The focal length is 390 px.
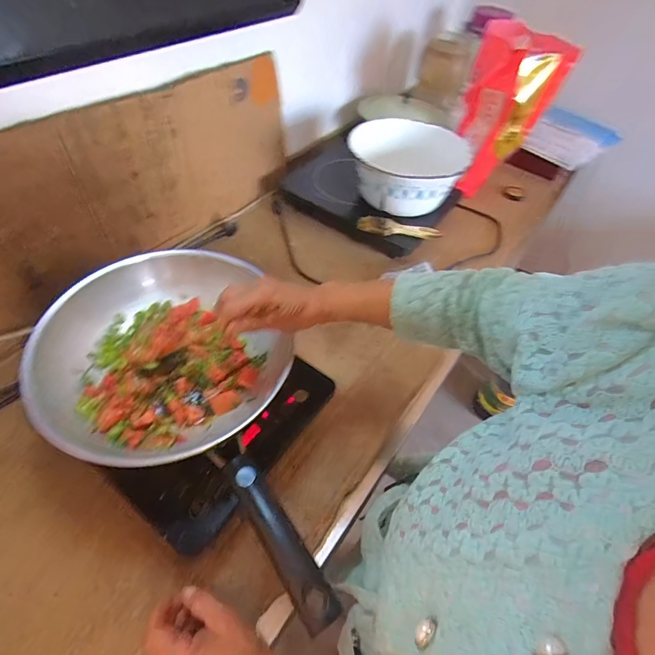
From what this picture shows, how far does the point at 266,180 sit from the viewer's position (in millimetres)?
917

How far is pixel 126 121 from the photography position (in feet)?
1.950

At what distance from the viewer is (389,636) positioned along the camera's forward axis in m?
0.271

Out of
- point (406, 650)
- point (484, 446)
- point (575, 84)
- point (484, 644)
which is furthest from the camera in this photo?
point (575, 84)

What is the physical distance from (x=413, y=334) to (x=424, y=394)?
0.203 meters

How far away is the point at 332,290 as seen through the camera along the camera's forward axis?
456mm

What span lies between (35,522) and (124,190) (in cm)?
50.8

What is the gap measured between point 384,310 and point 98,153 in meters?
0.504

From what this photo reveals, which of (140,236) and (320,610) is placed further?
(140,236)

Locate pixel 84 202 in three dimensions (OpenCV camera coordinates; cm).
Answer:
(-38.5, -19.7, 61.2)

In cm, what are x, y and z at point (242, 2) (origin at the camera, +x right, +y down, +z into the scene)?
(-15.5, -59.6, 70.9)

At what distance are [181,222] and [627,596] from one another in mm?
845

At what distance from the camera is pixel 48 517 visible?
482 millimetres

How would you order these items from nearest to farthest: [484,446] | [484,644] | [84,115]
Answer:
[484,644] < [484,446] < [84,115]

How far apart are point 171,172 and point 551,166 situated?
3.528ft

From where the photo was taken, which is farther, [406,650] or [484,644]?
[406,650]

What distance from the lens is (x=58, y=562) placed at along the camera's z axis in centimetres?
45.3

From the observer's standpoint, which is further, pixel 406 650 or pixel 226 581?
pixel 226 581

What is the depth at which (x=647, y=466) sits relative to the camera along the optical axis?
177mm

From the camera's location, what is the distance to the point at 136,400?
1.640 feet

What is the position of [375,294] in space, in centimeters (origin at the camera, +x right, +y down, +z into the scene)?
(5.6, -3.9, 45.2)

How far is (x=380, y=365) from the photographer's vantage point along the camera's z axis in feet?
2.096

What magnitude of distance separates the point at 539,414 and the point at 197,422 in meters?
0.402
